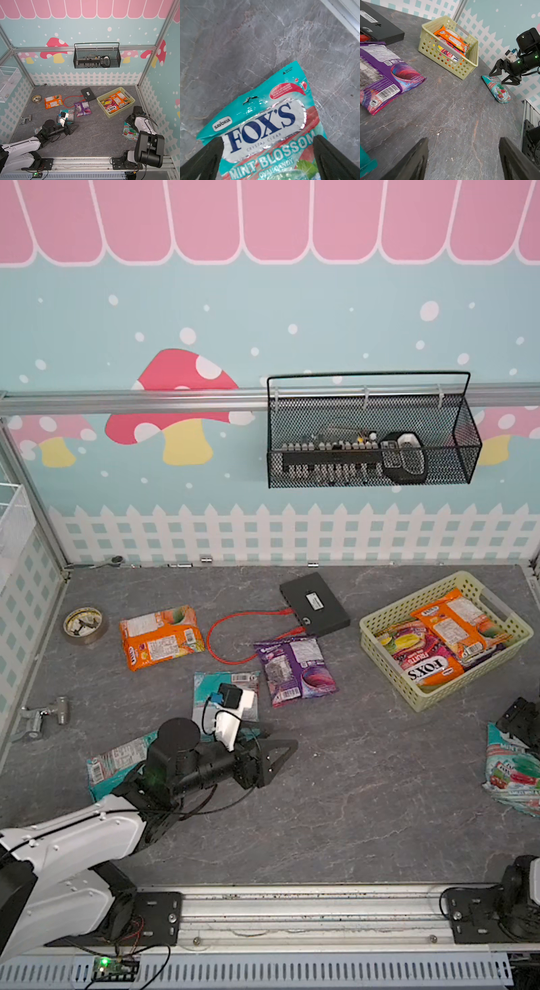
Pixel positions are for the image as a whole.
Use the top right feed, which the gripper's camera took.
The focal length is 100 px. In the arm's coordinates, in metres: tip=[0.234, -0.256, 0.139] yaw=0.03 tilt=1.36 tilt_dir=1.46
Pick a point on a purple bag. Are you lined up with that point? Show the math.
Purple bag: at (364, 73)
Going straight down, the gripper lands at: (422, 172)
Error right in the image ≈ -0.155 m
Error up in the image ≈ 0.119 m
Image right, in the arm's axes = (cos(yaw), sin(yaw)) = (cos(0.03), sin(0.03)) = (1.000, 0.030)
Image up, in the arm's axes = (-sin(yaw), cos(yaw)) = (-0.030, 1.000)
Move = error right × image right + error up × image up = -0.155 × (1.000, 0.030) + 0.119 × (-0.030, 1.000) = (-0.159, 0.114) m
Target = tip + move = (0.234, -0.256) + (-0.159, 0.114) = (0.075, -0.142) m
Distance to move = √((-0.159)² + 0.114²) = 0.196 m
Lined up (within 0.02 m)? 0.196 ≥ 0.02, so no
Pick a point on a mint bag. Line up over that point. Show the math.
Mint bag: at (498, 91)
Going straight down, the gripper lands at: (422, 172)
Error right in the image ≈ 0.251 m
Error up in the image ≈ 0.292 m
Image right, in the arm's axes = (cos(yaw), sin(yaw)) = (cos(0.03), sin(0.03)) = (1.000, 0.030)
Image up, in the arm's axes = (-sin(yaw), cos(yaw)) = (-0.030, 1.000)
Move = error right × image right + error up × image up = 0.251 × (1.000, 0.030) + 0.292 × (-0.030, 1.000) = (0.242, 0.300) m
Target = tip + move = (0.234, -0.256) + (0.242, 0.300) = (0.476, 0.044) m
Distance to move = √(0.242² + 0.300²) = 0.385 m
Lined up before the move (within 0.02 m)? 0.385 ≥ 0.02, so no
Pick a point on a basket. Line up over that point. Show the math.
Basket: at (441, 62)
Going straight down, the gripper lands at: (422, 172)
Error right in the image ≈ -0.024 m (measured in the arm's xy plane; from this camera angle, the point appears right of the landing spot)
Error up in the image ≈ 0.288 m
Image right, in the arm's axes = (cos(yaw), sin(yaw)) = (cos(0.03), sin(0.03)) = (1.000, 0.030)
Image up, in the arm's axes = (-sin(yaw), cos(yaw)) = (-0.030, 1.000)
Move = error right × image right + error up × image up = -0.024 × (1.000, 0.030) + 0.288 × (-0.030, 1.000) = (-0.033, 0.287) m
Target = tip + move = (0.234, -0.256) + (-0.033, 0.287) = (0.201, 0.031) m
Distance to move = √((-0.033)² + 0.287²) = 0.289 m
Lined up before the move (within 0.02 m)? 0.289 ≥ 0.02, so no
